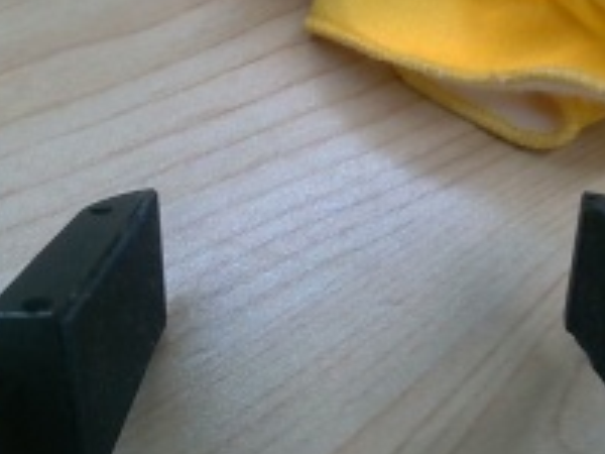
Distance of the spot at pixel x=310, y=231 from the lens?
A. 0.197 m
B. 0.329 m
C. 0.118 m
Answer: C
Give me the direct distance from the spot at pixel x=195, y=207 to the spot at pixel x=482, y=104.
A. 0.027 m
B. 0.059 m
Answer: B
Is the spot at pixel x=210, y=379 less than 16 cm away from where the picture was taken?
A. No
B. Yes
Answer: B
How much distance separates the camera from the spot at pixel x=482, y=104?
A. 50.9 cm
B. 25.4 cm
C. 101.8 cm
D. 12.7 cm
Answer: D
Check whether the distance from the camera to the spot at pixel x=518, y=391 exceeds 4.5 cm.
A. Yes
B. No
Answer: A
